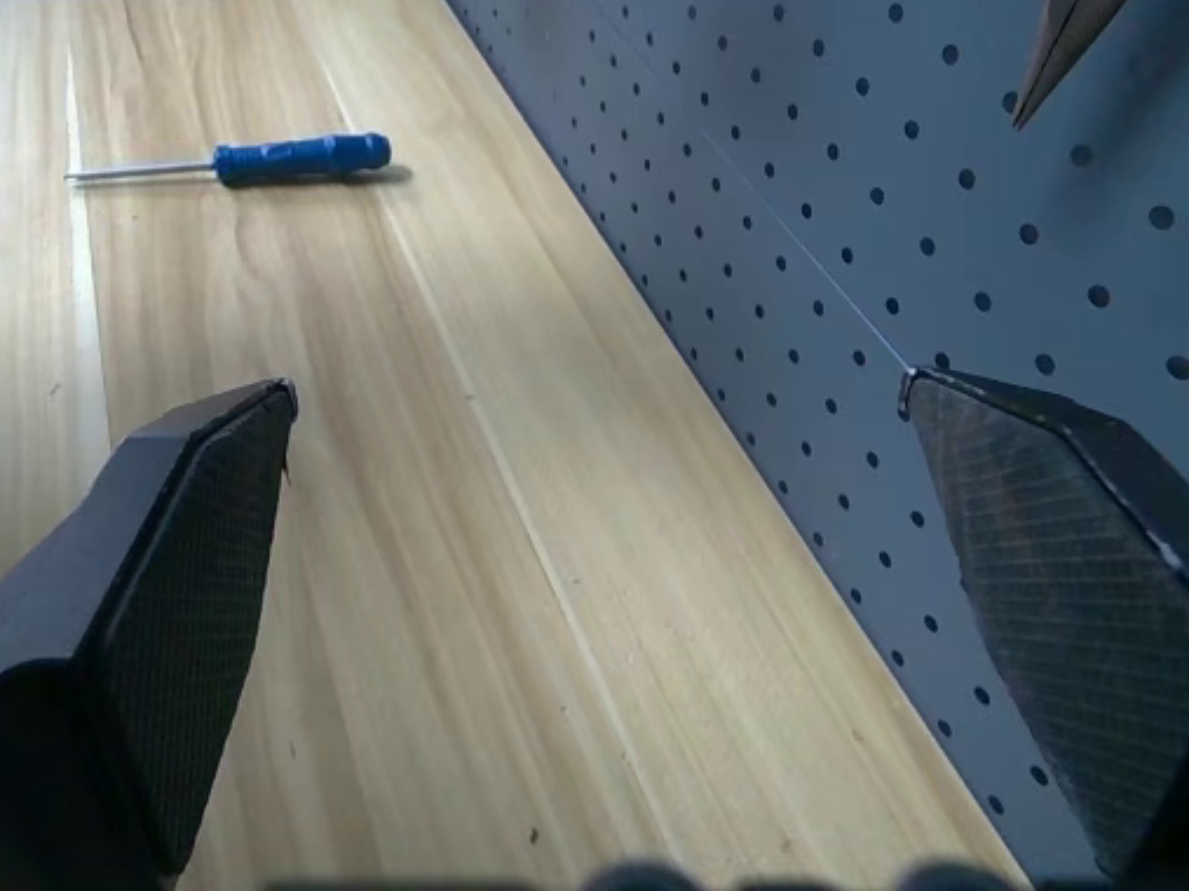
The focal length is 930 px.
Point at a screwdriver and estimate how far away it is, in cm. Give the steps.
Position in the image: (334, 153)
Endpoints: (78, 182), (391, 149)
Apparent span = sqrt((391 - 78)^2 + (182 - 149)^2) = 315 px
Physical span ≈ 15.6 cm
Distance = focal length * physical span / apparent span = 930 * 15.6 / 315 = 46.1 cm
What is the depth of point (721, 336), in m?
0.388
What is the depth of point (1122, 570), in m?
0.069
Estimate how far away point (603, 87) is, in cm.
45.6
